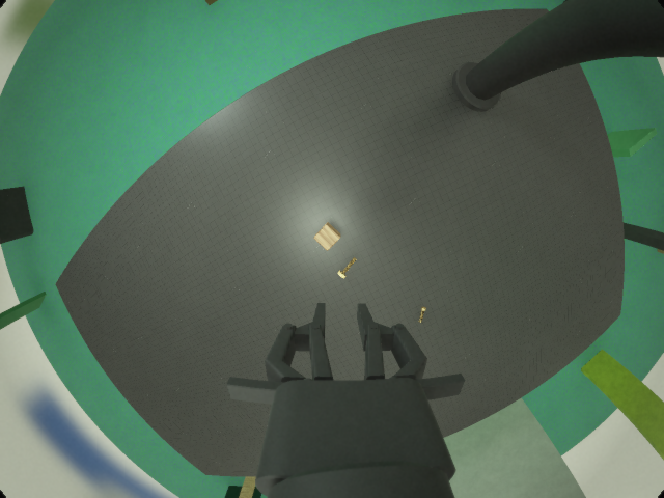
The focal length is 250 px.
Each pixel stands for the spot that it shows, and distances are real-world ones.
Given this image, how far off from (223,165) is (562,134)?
662mm

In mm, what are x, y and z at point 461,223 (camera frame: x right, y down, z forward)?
(216, -43, 388)

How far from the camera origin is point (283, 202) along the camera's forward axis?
394 millimetres

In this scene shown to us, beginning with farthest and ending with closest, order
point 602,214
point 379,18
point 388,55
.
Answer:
point 379,18 → point 602,214 → point 388,55

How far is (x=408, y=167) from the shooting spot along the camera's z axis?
0.372 meters

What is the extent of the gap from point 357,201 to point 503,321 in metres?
0.385

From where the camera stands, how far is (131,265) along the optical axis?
0.437 m

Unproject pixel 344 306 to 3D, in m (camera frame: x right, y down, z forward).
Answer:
(0.022, 0.099, 0.430)

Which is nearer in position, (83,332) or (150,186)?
(150,186)

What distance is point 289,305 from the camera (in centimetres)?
43.5

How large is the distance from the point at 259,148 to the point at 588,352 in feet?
8.897

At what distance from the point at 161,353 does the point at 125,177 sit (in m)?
1.222

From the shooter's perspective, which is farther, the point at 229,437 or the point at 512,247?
the point at 229,437

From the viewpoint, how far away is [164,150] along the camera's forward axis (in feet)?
3.528

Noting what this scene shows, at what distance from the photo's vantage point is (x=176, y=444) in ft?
1.965

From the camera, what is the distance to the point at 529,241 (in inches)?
15.23

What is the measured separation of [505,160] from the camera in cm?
35.7
